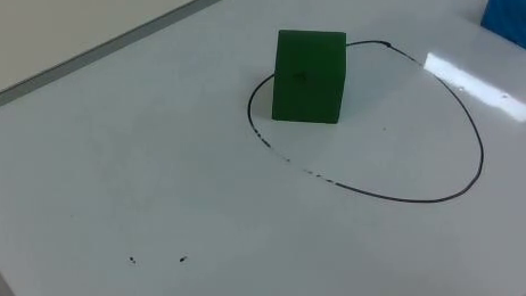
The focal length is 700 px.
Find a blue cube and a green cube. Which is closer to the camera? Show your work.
Blue cube: pixel (504, 18), depth ~ 57.6 cm
Green cube: pixel (310, 56), depth ~ 50.5 cm
Comparison: 50.5 < 57.6
Closer: green cube
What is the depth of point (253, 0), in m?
0.64
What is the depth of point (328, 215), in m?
0.48
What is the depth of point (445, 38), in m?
0.59
